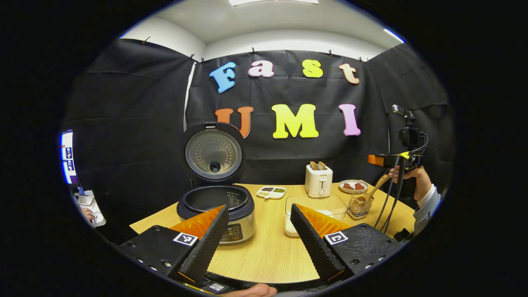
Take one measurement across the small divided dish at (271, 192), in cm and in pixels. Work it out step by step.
Actual size ≈ 15.8 cm
Edge pixels: (256, 192), (285, 193)
Size in pixels = √((285 - 256)² + (193 - 192)²) = 29 px
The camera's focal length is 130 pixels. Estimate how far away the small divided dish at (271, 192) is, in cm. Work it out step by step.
Depth = focal length × actual size / size in pixels = 130 × 15.8 / 29 = 70.8 cm
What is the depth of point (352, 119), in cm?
79.6
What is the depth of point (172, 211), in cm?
41.1
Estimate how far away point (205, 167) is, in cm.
42.6
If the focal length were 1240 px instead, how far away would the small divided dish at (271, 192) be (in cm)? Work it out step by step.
Depth = focal length × actual size / size in pixels = 1240 × 15.8 / 29 = 675.6 cm
